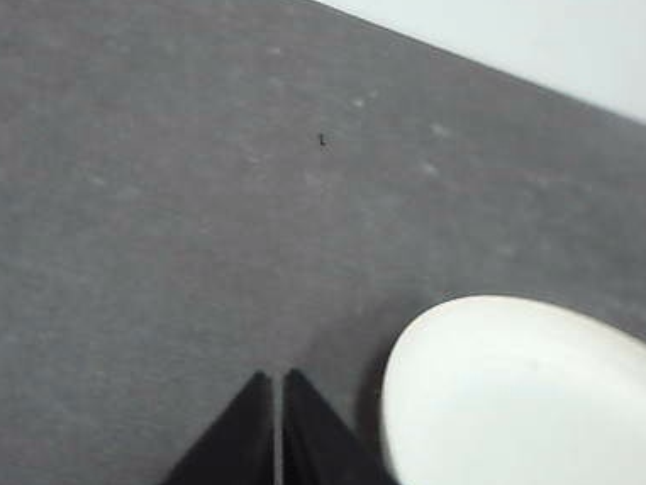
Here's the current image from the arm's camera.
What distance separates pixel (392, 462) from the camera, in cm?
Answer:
Close to 27.2 cm.
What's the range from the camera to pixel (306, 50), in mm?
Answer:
596 mm.
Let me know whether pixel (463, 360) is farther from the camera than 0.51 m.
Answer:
No.
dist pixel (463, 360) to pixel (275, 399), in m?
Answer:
About 0.096 m apart.
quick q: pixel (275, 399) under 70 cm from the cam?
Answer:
Yes.
